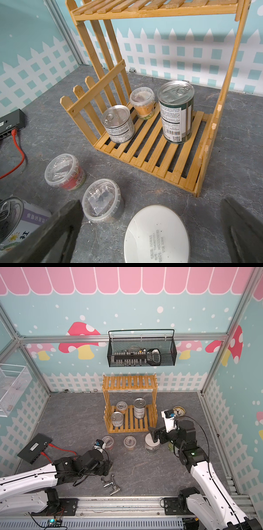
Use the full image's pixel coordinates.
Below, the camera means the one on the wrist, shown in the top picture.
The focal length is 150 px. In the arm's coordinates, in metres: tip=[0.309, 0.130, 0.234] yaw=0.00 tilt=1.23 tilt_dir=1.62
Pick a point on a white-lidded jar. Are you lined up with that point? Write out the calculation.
White-lidded jar: pixel (156, 234)
Spot straight below the gripper: (165, 245)
Error right in the image: about -0.012 m
Error up in the image: about 0.010 m
Image right, in the arm's axes = (cos(yaw), sin(yaw)) = (cos(0.00), sin(0.00)) = (1.000, 0.000)
Image up, in the arm's axes = (-sin(yaw), cos(yaw)) = (0.000, 1.000)
Move = error right * image right + error up * image up = -0.012 * (1.000, 0.000) + 0.010 * (0.000, 1.000) = (-0.012, 0.010) m
Goal = tip + move = (0.309, 0.130) + (-0.012, 0.010) = (0.297, 0.140) m
Length of the move = sqrt((-0.012)^2 + 0.010^2) = 0.016 m
Lined up (within 0.02 m)? 0.016 < 0.02, so yes
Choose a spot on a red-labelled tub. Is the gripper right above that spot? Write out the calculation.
Red-labelled tub: pixel (64, 171)
Spot straight below the gripper: (165, 245)
Error right in the image: about -0.221 m
Error up in the image: about 0.131 m
Image right, in the arm's axes = (cos(yaw), sin(yaw)) = (cos(0.00), sin(0.00)) = (1.000, 0.000)
Image up, in the arm's axes = (-sin(yaw), cos(yaw)) = (0.000, 1.000)
Move = error right * image right + error up * image up = -0.221 * (1.000, 0.000) + 0.131 * (0.000, 1.000) = (-0.221, 0.131) m
Goal = tip + move = (0.309, 0.130) + (-0.221, 0.131) = (0.088, 0.261) m
Length of the move = sqrt((-0.221)^2 + 0.131^2) = 0.257 m
Lined up (within 0.02 m)? 0.257 >= 0.02, so no
